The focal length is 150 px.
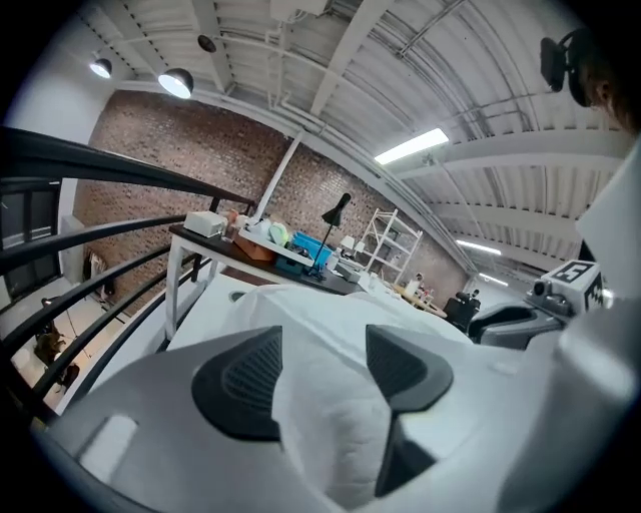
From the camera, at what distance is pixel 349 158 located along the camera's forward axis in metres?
2.77

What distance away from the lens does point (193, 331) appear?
20.2cm

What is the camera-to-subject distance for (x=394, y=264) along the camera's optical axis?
3.11 meters

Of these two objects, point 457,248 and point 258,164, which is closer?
point 258,164

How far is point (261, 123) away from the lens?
218.9cm

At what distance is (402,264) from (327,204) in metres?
2.46

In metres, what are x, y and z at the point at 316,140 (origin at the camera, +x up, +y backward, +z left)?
(2.190, -2.515, 0.154)

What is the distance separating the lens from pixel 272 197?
102.70 inches

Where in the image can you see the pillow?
(332, 410)

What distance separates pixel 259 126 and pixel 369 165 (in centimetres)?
220.9

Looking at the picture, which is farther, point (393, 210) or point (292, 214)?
point (393, 210)

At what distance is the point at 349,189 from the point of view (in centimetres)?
297.4

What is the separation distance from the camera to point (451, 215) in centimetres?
288.8

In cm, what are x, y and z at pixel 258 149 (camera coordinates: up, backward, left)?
(191.6, -232.0, 120.4)

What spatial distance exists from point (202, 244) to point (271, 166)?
8.182 ft

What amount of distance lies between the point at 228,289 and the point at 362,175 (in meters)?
3.28

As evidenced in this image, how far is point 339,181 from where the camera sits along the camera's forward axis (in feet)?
9.44

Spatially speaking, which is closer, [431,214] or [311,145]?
[311,145]
